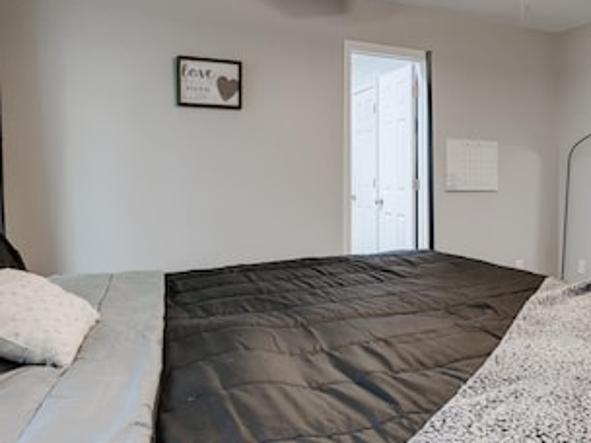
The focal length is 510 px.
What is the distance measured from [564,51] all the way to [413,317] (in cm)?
359

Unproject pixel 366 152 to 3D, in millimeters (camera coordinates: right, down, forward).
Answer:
(717, -679, 4895)

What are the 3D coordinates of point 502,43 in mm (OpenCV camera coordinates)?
(1730, -1488, 3900)

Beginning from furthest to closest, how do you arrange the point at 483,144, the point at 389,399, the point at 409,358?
1. the point at 483,144
2. the point at 409,358
3. the point at 389,399

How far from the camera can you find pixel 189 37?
3284 millimetres

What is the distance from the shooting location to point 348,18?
3.53m

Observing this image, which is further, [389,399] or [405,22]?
[405,22]

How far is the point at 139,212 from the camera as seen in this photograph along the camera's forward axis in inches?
131

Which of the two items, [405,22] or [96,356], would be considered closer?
[96,356]

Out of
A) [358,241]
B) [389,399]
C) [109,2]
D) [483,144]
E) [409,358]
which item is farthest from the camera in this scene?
[358,241]

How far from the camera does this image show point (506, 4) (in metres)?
3.45

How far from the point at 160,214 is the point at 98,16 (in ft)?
3.94

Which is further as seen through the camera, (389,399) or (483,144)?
(483,144)

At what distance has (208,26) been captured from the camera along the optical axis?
3303 mm

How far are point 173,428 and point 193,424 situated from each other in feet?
0.10

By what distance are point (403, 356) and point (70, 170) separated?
2533 mm

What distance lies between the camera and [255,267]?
244cm

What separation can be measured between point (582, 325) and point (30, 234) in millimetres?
2911

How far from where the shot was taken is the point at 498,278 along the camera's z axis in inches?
77.4

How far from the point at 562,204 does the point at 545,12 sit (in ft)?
5.39

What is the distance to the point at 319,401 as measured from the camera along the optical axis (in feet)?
3.50

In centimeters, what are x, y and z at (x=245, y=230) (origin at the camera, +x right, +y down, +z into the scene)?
(-28, 4, 348)

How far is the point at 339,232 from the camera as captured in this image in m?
3.63
